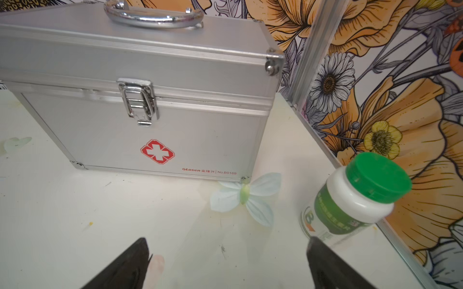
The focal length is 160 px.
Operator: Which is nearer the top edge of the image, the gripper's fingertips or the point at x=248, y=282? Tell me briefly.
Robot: The gripper's fingertips are closer to the top edge than the point at x=248, y=282.
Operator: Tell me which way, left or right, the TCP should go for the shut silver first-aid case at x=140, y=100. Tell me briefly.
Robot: Left, judging by the image.
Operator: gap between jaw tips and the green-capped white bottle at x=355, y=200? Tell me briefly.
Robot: Around 117mm to the green-capped white bottle at x=355, y=200.
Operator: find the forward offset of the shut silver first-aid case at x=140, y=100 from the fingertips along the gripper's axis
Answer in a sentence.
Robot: It's 94mm.
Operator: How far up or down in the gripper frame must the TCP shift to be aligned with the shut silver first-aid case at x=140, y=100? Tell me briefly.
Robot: Approximately 58mm up.
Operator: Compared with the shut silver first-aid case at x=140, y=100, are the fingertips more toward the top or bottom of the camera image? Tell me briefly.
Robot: The fingertips are nearer the bottom of the camera image than the shut silver first-aid case at x=140, y=100.
